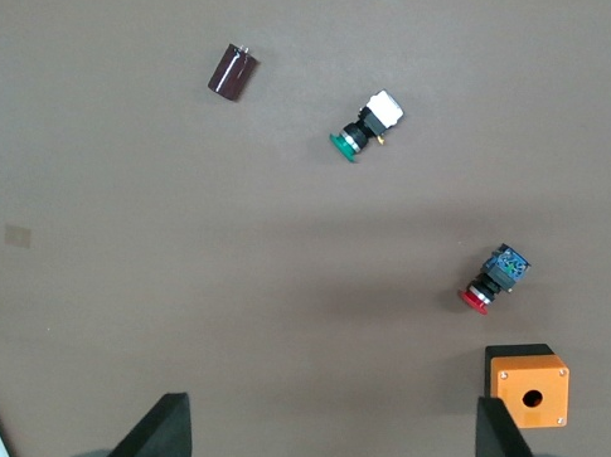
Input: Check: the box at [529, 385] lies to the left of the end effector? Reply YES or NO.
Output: NO.
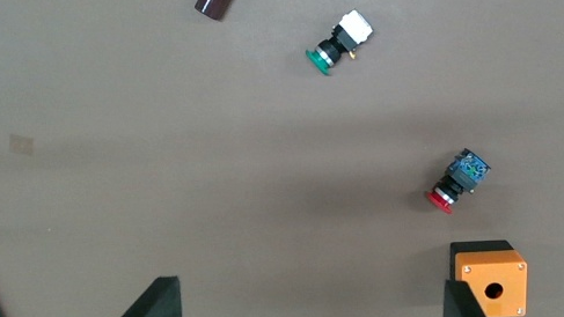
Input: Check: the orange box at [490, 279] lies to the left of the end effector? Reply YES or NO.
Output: NO.
